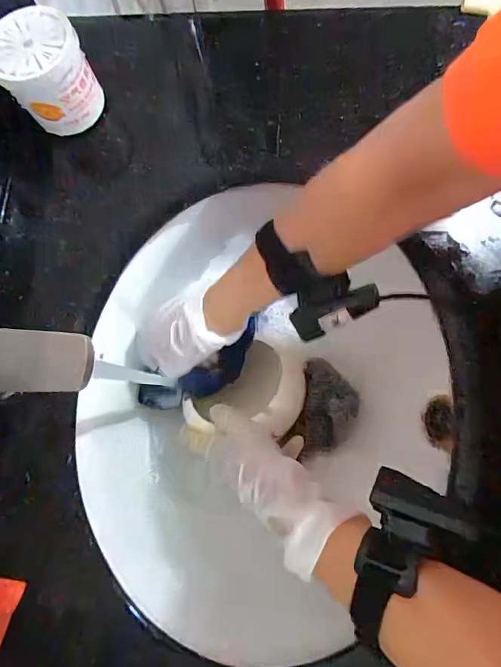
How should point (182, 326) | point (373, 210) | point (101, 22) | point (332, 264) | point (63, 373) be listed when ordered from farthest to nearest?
point (101, 22), point (182, 326), point (332, 264), point (373, 210), point (63, 373)

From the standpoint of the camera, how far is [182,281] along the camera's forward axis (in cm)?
48.9

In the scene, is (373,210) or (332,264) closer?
(373,210)

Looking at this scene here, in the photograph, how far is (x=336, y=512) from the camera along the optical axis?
303 millimetres

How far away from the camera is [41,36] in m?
0.330

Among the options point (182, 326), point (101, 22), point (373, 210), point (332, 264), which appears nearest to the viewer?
point (373, 210)

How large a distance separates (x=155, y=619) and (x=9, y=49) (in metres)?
0.476

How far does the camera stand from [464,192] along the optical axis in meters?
0.241

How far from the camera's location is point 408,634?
0.253 m

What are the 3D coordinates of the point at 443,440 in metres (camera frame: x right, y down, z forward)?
(0.165, 0.089, 0.368)

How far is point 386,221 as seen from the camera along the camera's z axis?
0.268 m

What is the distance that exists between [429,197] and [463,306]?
5.98 inches

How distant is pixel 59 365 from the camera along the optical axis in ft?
0.774

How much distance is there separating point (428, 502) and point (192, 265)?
0.326 m

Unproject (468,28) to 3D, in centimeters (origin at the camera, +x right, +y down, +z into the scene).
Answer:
(22.0, -30.8, 40.1)

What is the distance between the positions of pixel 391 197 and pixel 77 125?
31.4 cm

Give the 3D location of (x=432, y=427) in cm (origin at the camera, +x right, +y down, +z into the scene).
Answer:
(15.9, 8.0, 37.6)

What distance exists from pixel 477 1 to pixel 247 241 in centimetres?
32.8

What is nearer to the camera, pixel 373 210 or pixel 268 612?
pixel 373 210

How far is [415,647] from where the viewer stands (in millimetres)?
248

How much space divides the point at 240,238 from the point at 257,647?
37.5 centimetres

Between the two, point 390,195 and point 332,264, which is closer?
point 390,195

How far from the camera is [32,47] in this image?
32.9cm
